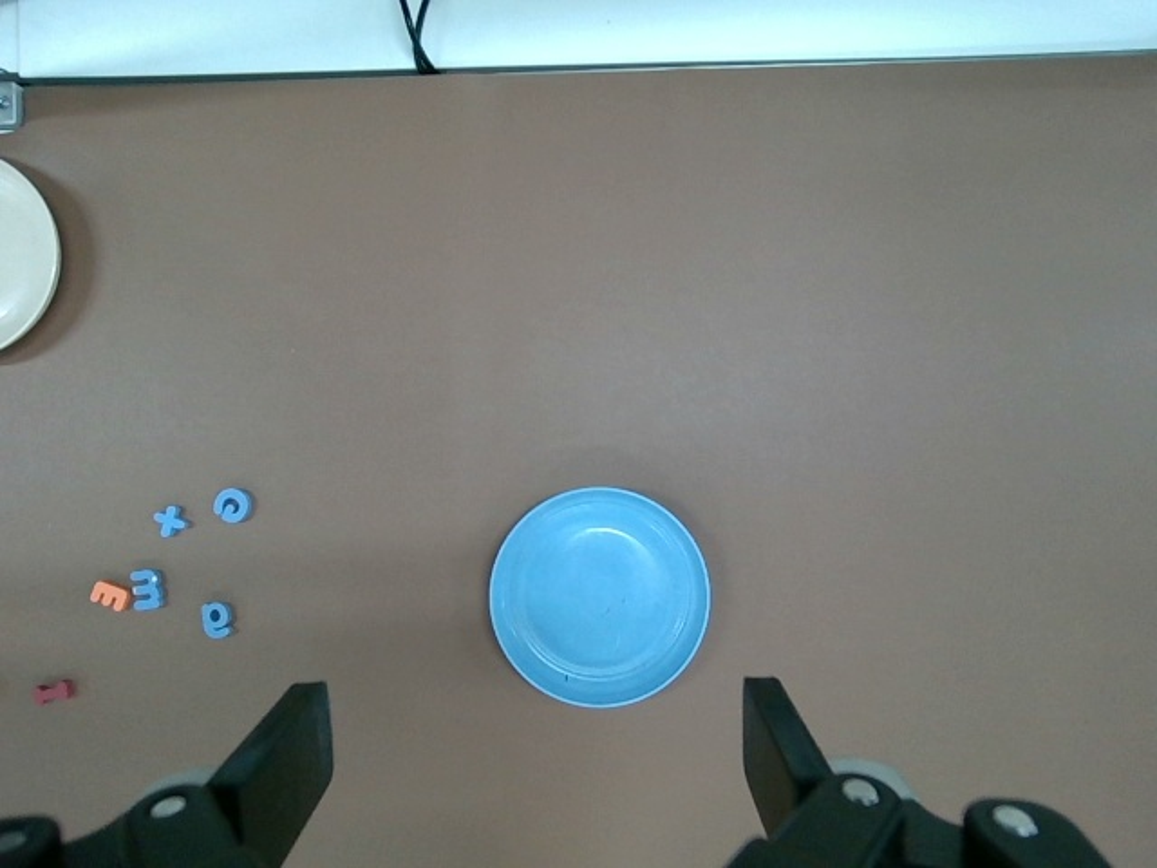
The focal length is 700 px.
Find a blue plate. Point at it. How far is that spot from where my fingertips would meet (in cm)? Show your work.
Where the fingertips would meet: at (536, 691), depth ≈ 16.4 cm
Blue plate: at (601, 586), depth ≈ 64.6 cm
Ahead = object depth - fingertip depth = 64.6 - 16.4 = 48.2 cm
Right of the fingertips ≈ 2.8 cm
Down from the fingertips ≈ 7.8 cm
Straight-line distance = sqrt(ahead^2 + right^2 + down^2) = sqrt(48.2^2 + 2.8^2 + 7.8^2) = 48.9 cm
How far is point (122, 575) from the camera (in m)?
0.654
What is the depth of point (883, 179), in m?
0.657
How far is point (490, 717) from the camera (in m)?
0.648
